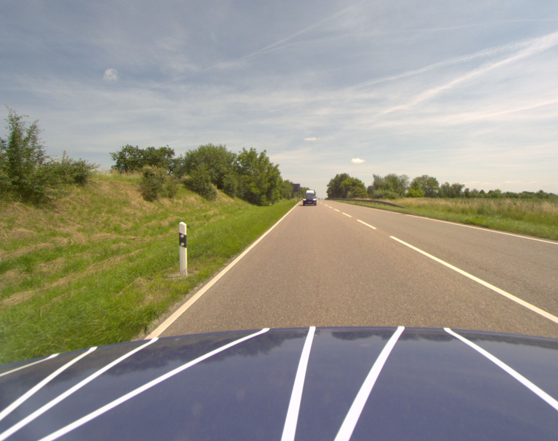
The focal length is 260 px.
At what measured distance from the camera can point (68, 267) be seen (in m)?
7.26

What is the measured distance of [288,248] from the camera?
27.0 feet

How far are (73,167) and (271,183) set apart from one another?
80.4 ft

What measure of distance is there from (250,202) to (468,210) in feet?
81.1

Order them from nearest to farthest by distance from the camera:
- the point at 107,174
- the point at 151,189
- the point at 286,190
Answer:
the point at 151,189, the point at 107,174, the point at 286,190

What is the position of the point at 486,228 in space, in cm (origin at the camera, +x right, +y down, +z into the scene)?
(807, 36, 927)

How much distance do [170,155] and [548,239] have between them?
45560 millimetres

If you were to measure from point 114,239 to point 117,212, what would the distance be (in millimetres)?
2482

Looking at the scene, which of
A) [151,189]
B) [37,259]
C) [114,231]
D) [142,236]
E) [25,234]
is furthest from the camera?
[151,189]

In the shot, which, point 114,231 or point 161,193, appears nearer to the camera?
point 114,231

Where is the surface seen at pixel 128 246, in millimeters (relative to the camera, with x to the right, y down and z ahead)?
(-4958, 815, 9679)

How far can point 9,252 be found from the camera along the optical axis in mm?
7092

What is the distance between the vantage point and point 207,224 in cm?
1616

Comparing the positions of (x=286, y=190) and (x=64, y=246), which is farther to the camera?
(x=286, y=190)

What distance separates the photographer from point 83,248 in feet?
27.9

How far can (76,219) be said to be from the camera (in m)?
9.88

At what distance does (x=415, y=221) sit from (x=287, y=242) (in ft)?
26.0

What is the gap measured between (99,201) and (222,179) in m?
23.0

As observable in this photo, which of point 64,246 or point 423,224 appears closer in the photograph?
point 64,246

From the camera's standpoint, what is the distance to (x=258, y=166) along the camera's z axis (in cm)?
3490

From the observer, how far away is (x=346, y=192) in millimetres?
73746

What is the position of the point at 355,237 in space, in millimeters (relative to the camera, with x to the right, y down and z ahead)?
(2857, 603, 9400)

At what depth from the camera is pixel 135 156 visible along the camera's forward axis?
47749mm
